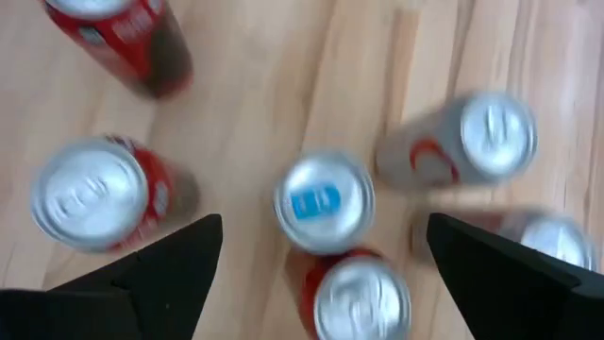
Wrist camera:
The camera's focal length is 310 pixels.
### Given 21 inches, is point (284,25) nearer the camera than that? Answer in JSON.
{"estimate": true}

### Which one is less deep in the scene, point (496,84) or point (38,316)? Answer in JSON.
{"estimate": "point (38,316)"}

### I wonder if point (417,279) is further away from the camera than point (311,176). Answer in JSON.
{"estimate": true}

